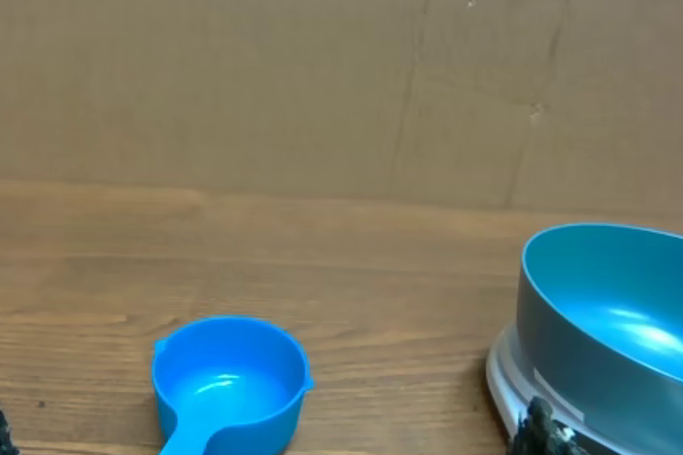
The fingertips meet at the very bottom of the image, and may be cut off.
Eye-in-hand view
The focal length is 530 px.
Q: Left or right of the claw is the small blue scoop at x=233, y=381?
1: right
2: left
A: 2: left
Q: How far is the round blue bowl at x=649, y=315 beyond where the jaws currently end, along the gripper axis?
1: 23 centimetres
2: 46 centimetres
3: 190 centimetres
4: 94 centimetres
A: 1: 23 centimetres
Q: If the hand keeps moving straight where it points, how far until the fingertips are level with the small blue scoop at x=233, y=381?
1: 5 centimetres
2: 19 centimetres
3: 9 centimetres
4: 2 centimetres
A: 2: 19 centimetres
